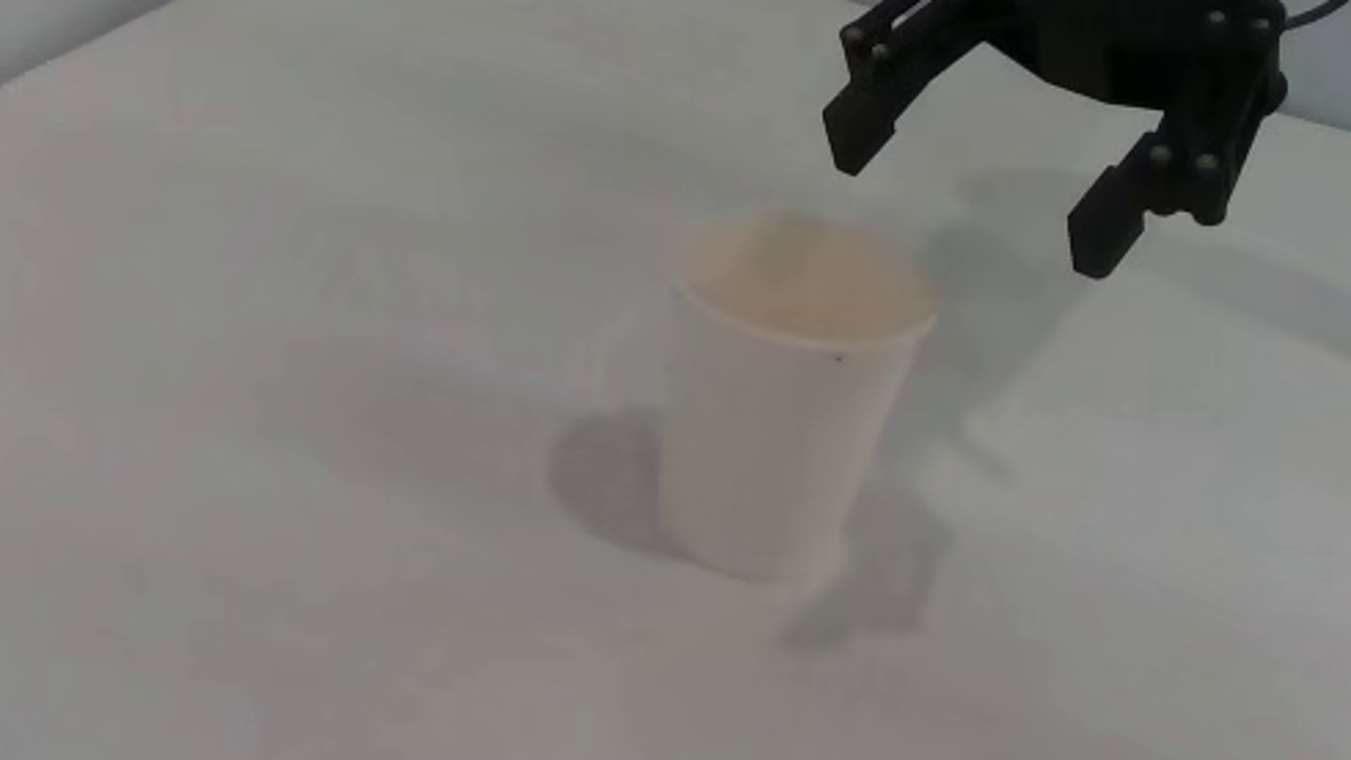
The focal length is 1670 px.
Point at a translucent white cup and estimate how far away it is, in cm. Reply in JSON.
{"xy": [821, 345], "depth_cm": 41.4}
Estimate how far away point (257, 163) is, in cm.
61.6
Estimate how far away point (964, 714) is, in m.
0.426
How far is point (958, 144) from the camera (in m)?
0.767
